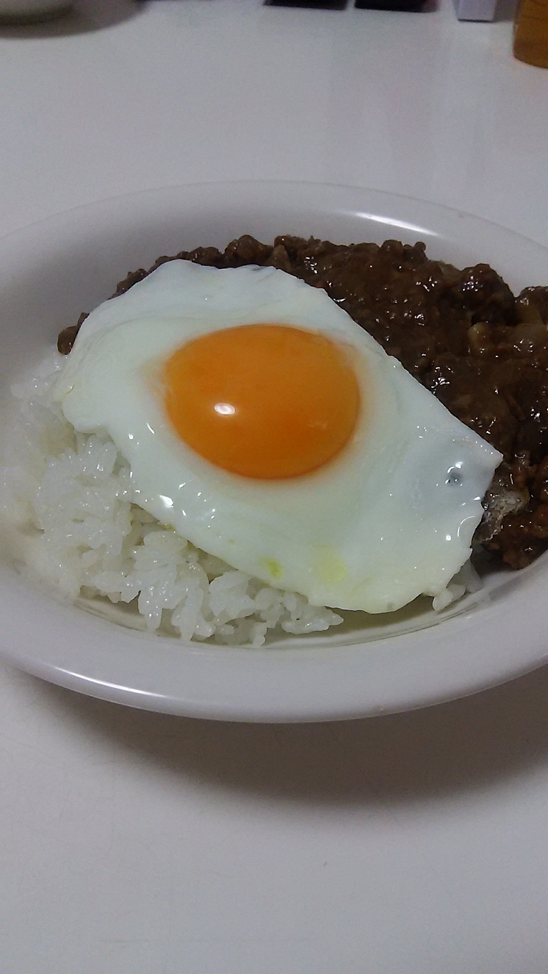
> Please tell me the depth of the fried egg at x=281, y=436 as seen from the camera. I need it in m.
About 0.236 m from the camera.
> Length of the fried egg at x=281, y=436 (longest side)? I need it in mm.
It's about 103 mm long.
